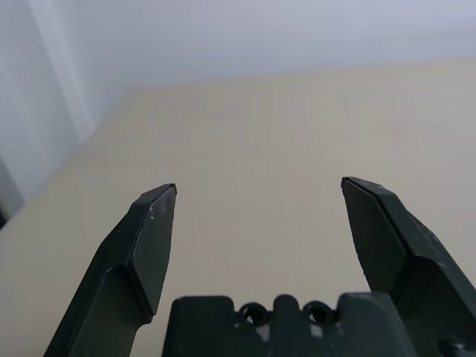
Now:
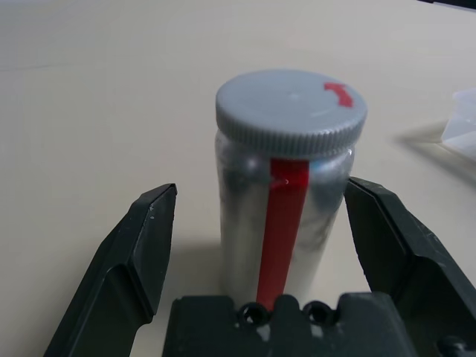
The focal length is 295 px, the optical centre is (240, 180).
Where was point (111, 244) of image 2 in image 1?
on the gripper
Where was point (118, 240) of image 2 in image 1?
on the gripper
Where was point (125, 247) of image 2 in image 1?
on the gripper
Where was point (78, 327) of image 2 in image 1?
on the gripper
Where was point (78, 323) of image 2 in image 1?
on the gripper
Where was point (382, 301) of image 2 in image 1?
on the gripper
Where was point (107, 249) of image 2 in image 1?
on the gripper
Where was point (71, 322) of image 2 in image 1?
on the gripper
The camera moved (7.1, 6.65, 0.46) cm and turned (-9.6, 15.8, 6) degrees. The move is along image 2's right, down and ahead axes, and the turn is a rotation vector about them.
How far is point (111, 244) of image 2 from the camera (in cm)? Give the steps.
Match in image 1: it moves with the camera, so can't triangulate
Depth by eye ≈ 8.2 cm
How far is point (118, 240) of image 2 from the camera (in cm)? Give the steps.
Match in image 1: it moves with the camera, so can't triangulate
Depth by eye ≈ 8.3 cm
